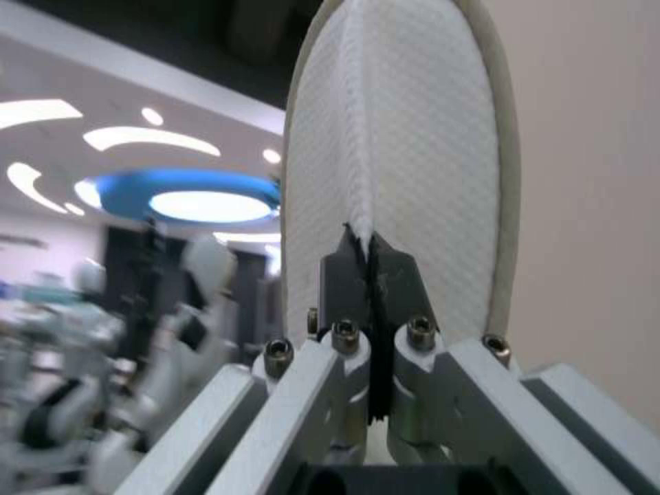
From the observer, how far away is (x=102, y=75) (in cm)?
349.1

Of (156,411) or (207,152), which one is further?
(207,152)

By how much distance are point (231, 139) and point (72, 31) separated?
1.763m

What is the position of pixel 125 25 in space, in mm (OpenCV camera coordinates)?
(-2127, -1734, 3434)

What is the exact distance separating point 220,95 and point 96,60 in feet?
4.022

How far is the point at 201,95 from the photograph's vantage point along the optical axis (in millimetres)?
3858

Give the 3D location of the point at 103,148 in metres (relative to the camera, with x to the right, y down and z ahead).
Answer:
(-2.873, -0.952, 4.193)

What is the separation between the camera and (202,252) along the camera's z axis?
49.30 inches

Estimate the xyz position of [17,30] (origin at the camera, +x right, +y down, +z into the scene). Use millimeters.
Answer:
(-2878, -1504, 3067)

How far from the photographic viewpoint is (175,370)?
3.229 ft

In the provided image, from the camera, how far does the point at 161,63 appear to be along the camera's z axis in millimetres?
3661

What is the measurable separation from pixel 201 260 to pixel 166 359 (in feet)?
1.105

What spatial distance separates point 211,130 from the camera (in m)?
4.246

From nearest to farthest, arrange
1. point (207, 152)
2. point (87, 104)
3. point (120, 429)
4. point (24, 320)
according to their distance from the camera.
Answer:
point (120, 429), point (24, 320), point (87, 104), point (207, 152)

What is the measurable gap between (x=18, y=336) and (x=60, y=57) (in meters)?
2.435

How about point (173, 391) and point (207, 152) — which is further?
point (207, 152)

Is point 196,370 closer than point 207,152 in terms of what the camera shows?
Yes

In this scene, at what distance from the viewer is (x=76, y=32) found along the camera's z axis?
3307mm

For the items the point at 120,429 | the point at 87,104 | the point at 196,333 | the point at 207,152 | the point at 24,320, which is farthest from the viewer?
the point at 207,152

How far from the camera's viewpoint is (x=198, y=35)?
3711mm

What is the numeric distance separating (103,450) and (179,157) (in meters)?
4.188

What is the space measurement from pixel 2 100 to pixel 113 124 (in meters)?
0.989

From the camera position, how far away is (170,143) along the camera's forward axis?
4.294m
